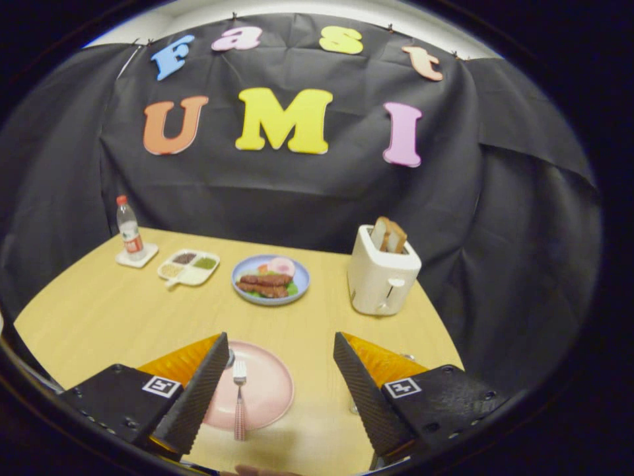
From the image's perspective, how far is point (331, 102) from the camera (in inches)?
24.16

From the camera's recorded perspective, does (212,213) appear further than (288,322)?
Yes

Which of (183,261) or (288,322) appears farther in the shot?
(183,261)

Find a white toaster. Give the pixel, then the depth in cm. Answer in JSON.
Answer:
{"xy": [382, 277], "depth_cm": 41.8}

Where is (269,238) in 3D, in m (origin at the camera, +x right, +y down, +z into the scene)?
(-0.184, 0.004, 0.807)

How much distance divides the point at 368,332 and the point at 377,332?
0.077 feet

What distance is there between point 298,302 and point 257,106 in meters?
0.748

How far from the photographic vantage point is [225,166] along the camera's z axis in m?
0.684

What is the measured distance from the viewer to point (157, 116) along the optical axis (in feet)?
1.785

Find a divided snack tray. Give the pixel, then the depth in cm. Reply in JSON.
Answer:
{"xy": [189, 266], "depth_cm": 51.0}

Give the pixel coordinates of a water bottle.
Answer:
(129, 229)

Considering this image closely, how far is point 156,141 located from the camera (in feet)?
1.955

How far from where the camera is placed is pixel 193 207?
28.84 inches

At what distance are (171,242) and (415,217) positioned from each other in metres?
0.950

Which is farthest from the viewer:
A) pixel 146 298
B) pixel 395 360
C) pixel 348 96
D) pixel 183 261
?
pixel 348 96

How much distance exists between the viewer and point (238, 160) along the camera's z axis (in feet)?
2.233

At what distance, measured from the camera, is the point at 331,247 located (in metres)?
0.841

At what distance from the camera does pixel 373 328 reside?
43.7cm

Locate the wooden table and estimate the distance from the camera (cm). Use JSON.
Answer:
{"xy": [124, 311], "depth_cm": 30.1}

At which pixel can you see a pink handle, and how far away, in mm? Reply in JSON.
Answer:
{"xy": [240, 396], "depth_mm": 221}

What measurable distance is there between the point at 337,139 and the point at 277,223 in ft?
1.386

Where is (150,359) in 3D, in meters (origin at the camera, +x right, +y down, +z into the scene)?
(-0.289, 0.253, 0.226)

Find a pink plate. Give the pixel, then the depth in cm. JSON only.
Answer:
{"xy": [271, 387], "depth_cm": 25.3}
